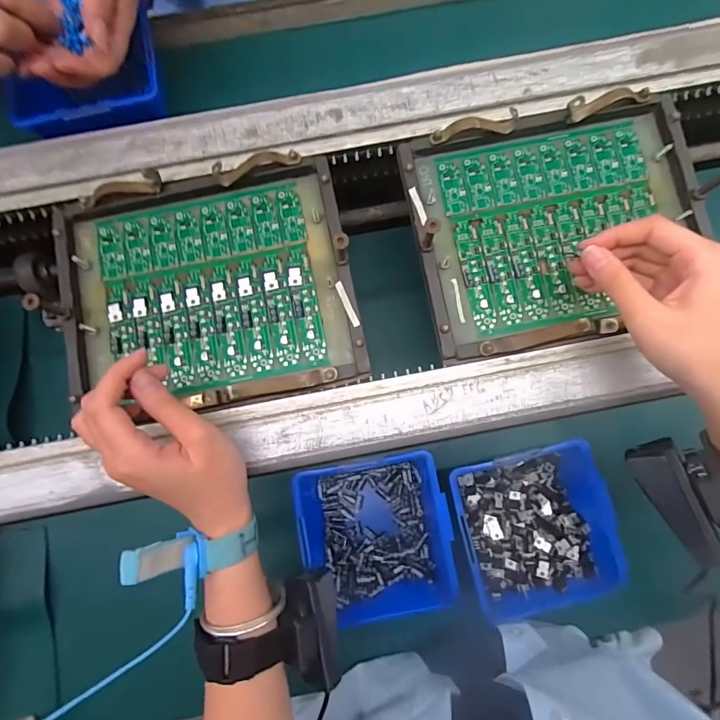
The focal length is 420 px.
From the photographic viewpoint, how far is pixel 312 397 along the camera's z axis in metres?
0.314

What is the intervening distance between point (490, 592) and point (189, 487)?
0.885 ft

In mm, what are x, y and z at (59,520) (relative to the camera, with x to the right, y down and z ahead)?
(-300, 160, 422)

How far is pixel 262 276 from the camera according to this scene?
13.02 inches

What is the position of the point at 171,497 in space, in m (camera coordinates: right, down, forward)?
(-0.114, 0.083, 0.255)

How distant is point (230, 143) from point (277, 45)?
0.265 m

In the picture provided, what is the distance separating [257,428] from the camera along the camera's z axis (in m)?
0.304

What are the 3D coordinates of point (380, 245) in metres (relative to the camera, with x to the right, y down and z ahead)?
(0.026, -0.147, 0.546)

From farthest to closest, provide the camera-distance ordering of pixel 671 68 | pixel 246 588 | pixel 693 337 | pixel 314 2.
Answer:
pixel 314 2 > pixel 671 68 > pixel 246 588 > pixel 693 337

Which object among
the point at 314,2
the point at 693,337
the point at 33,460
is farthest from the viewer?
the point at 314,2

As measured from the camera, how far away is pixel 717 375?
0.772 feet

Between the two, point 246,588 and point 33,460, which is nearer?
point 246,588

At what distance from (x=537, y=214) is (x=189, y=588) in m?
0.360

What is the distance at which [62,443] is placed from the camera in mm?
320

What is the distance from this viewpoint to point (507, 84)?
1.110 feet

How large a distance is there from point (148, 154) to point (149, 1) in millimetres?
284

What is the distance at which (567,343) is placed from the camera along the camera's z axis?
320 mm

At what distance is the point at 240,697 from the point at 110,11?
1.545ft

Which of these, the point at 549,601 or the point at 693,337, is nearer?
the point at 693,337

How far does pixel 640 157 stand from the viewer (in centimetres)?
34.0

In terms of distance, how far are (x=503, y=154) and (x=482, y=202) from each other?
0.044 m

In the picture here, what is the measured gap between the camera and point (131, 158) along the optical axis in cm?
33.5
